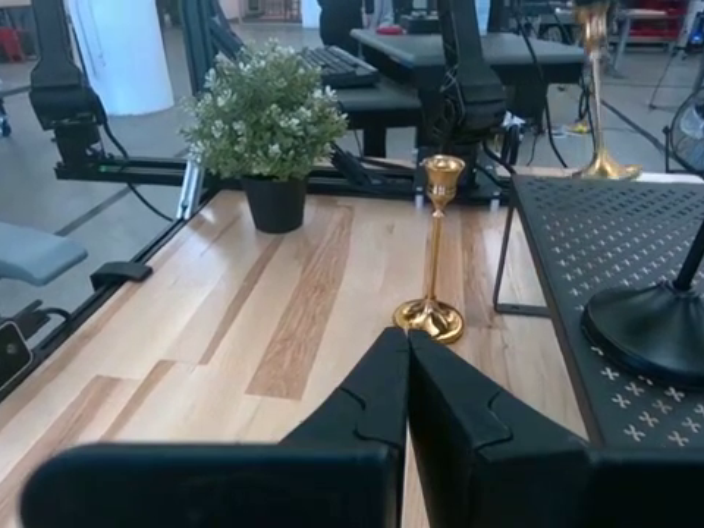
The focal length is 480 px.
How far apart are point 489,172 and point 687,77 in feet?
15.942

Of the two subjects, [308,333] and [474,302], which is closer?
[308,333]

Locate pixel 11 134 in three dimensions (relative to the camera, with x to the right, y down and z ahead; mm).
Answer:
(-2657, -1012, 3744)

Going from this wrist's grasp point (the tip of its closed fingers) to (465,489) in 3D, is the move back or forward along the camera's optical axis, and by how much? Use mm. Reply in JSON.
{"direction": "back", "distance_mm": 48}

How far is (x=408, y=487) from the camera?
31.5cm

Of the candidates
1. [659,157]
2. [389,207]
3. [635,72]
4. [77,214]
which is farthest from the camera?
[635,72]

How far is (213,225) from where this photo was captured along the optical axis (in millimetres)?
648

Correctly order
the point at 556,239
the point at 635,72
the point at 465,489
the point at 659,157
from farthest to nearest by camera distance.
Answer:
the point at 635,72, the point at 659,157, the point at 556,239, the point at 465,489

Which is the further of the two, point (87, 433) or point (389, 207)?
point (389, 207)

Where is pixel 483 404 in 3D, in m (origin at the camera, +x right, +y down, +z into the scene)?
(0.019, 0.020, 0.067)

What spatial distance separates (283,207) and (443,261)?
0.212 meters

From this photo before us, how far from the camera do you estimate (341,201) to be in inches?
28.18

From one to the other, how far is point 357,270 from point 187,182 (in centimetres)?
30.0

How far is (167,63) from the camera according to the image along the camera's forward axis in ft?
12.197

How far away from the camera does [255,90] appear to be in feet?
1.686

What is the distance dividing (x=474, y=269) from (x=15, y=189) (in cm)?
315.0

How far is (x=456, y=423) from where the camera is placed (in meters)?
0.063

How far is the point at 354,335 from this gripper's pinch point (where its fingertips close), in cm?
34.4

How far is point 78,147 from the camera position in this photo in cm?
77.1

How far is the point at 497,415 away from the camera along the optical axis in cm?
6.3

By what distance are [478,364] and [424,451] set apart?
0.352 meters

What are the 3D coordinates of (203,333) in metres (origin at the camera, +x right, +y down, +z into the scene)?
(-0.140, 0.066, 0.452)

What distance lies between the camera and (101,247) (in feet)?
7.395

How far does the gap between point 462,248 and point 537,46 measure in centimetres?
73.0

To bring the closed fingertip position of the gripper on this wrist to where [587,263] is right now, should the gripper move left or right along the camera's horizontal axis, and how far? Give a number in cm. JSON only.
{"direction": "right", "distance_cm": 13.3}

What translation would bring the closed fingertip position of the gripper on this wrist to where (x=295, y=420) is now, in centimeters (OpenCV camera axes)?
(-5.6, 10.0, 25.5)

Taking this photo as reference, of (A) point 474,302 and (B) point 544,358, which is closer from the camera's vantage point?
(B) point 544,358
